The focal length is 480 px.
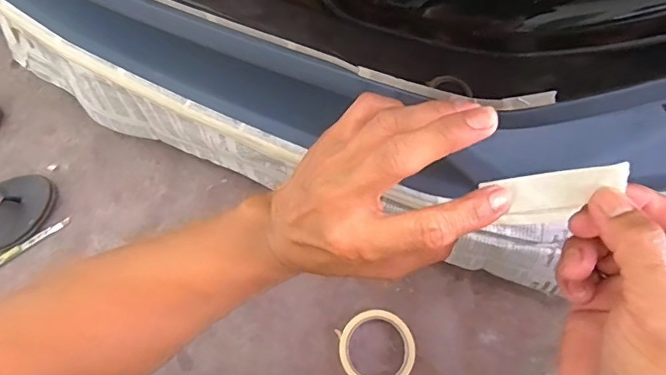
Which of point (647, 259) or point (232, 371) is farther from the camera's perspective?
point (232, 371)

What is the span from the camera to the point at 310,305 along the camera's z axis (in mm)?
674

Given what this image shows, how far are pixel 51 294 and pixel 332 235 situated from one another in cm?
17.1

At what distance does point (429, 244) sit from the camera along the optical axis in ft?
0.774

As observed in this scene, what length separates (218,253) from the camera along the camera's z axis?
30.2 cm

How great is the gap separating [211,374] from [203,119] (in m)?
0.338

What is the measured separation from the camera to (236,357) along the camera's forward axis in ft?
2.152

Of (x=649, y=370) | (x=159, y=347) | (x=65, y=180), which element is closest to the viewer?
(x=649, y=370)

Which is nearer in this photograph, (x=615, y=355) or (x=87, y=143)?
(x=615, y=355)

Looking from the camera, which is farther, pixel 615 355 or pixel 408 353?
pixel 408 353

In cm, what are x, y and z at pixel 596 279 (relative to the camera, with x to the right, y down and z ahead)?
(14.0, 4.8, 25.8)

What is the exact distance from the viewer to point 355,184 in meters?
0.239

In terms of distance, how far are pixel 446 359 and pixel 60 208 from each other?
58.7 centimetres

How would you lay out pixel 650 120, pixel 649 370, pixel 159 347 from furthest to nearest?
1. pixel 650 120
2. pixel 159 347
3. pixel 649 370

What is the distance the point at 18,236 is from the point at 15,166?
0.393 feet

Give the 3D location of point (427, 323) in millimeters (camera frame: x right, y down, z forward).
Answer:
(128, 183, 663)

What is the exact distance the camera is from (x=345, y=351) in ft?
2.111

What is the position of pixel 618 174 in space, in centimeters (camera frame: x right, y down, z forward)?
(13.7, -0.6, 23.1)

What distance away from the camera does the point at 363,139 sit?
25.1 centimetres

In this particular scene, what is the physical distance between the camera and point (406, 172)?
0.227 metres

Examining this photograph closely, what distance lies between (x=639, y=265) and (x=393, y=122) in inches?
5.00

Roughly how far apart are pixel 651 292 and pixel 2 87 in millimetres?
934

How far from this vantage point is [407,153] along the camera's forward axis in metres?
0.221
